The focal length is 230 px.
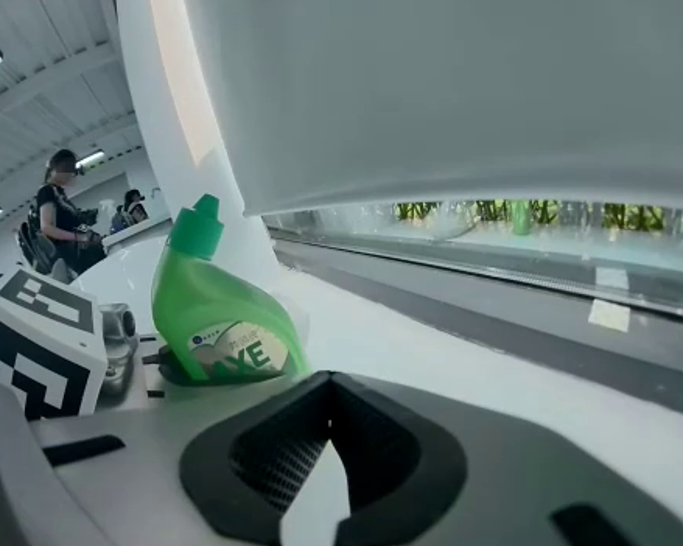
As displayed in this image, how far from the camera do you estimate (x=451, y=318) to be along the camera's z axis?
280 millimetres

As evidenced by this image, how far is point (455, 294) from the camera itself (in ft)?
0.936

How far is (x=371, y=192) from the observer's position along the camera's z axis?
156 millimetres

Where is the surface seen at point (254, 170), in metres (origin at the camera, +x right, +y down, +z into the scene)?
(-0.143, -0.169, 0.352)

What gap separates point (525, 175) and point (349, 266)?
0.394 m

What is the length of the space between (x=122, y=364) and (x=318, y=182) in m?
0.206

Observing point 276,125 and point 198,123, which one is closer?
point 276,125

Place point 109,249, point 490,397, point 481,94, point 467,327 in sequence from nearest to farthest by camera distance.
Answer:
point 481,94, point 490,397, point 467,327, point 109,249

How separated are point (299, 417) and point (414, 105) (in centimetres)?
15.3

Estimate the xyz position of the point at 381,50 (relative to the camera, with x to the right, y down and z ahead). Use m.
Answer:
(0.024, -0.120, 0.096)

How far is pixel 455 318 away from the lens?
276 millimetres

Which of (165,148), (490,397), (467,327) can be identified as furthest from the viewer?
(165,148)

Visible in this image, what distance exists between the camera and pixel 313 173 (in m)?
0.209

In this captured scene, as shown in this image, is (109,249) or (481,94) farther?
(109,249)

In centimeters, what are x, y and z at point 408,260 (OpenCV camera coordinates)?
(11.6, -2.1, 40.2)

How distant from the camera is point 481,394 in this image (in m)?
0.206

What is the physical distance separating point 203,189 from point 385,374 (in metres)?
0.534

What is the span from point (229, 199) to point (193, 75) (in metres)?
0.323

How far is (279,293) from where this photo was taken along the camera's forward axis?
54.6 centimetres

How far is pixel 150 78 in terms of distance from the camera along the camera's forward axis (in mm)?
350

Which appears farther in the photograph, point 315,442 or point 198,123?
point 198,123

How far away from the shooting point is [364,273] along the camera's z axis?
41.7cm

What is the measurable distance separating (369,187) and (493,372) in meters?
0.228
